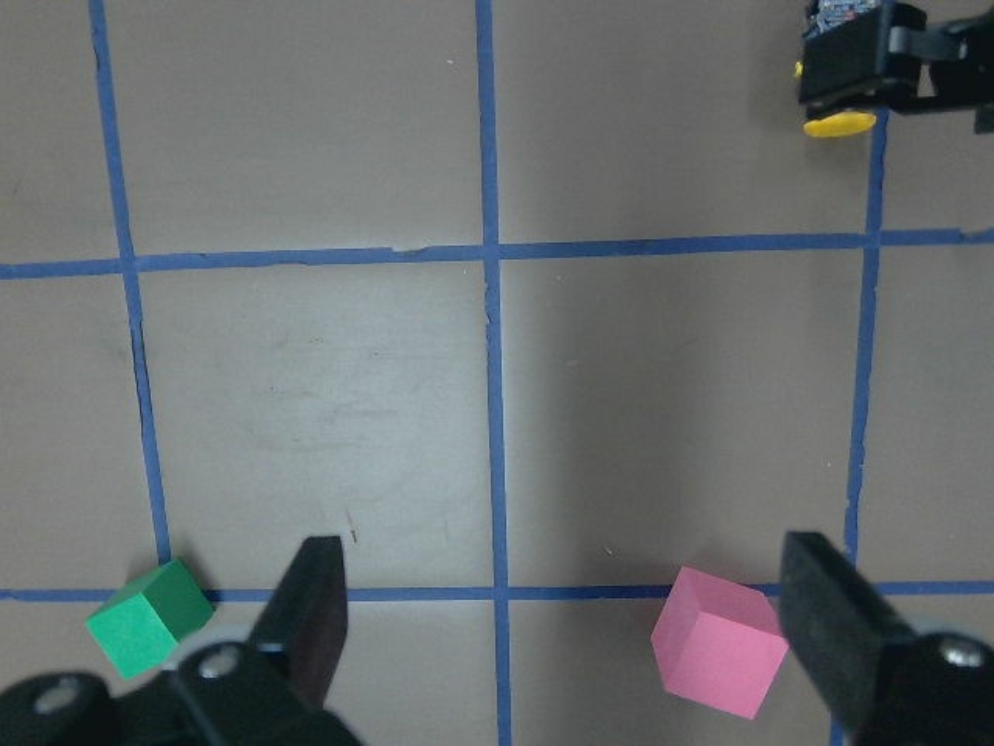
**Question:** In photo terms, if a rope tied to the pink cube near (719, 645) is pulled rightwards, does the pink cube near (719, 645) move toward the centre or away from the centre?
**Answer:** Away from the centre.

**Question:** If the camera had to dodge the pink cube near (719, 645), which way should it dodge, left or right?
**Answer:** Left.

**Question:** In OpenGL-style texture coordinates with v = 0 at the bottom of the image, which has the smaller v, the pink cube near (719, 645) or the yellow cap near (823, 128)?
**Answer:** The pink cube.

